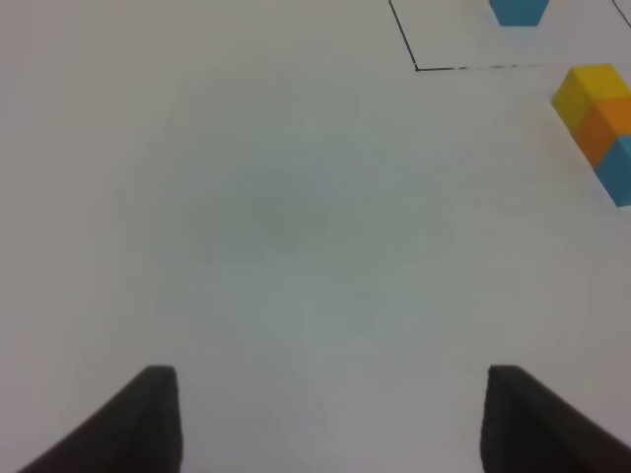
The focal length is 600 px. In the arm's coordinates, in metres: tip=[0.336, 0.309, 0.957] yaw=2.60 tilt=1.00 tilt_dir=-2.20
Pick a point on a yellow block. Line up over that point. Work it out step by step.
Yellow block: pixel (588, 84)
Where the gripper would land: below the image
Offset right in the image: about 0.236 m
Offset up in the image: about 0.321 m
Image right, in the arm's axes = (cos(yaw), sin(yaw)) = (cos(2.60), sin(2.60)) = (-0.857, 0.516)
Image up, in the arm's axes = (-sin(yaw), cos(yaw)) = (-0.516, -0.857)
Move = offset right * image right + offset up * image up = 0.236 * (-0.857, 0.516) + 0.321 * (-0.516, -0.857) = (-0.368, -0.153) m
Target = tip + move = (0.336, 0.309) + (-0.368, -0.153) = (-0.032, 0.156) m
Distance to move = sqrt((-0.368)^2 + (-0.153)^2) = 0.399 m
Lined up already (within 0.02 m)? 0.399 >= 0.02, so no
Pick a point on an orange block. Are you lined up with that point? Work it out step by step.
Orange block: pixel (607, 120)
Where the gripper would land: below the image
Offset right in the image: about 0.243 m
Offset up in the image: about 0.283 m
Image right, in the arm's axes = (cos(yaw), sin(yaw)) = (cos(2.60), sin(2.60)) = (-0.857, 0.516)
Image up, in the arm's axes = (-sin(yaw), cos(yaw)) = (-0.516, -0.857)
Move = offset right * image right + offset up * image up = 0.243 * (-0.857, 0.516) + 0.283 * (-0.516, -0.857) = (-0.354, -0.117) m
Target = tip + move = (0.336, 0.309) + (-0.354, -0.117) = (-0.018, 0.192) m
Distance to move = sqrt((-0.354)^2 + (-0.117)^2) = 0.373 m
Lined up (within 0.02 m)? 0.373 >= 0.02, so no
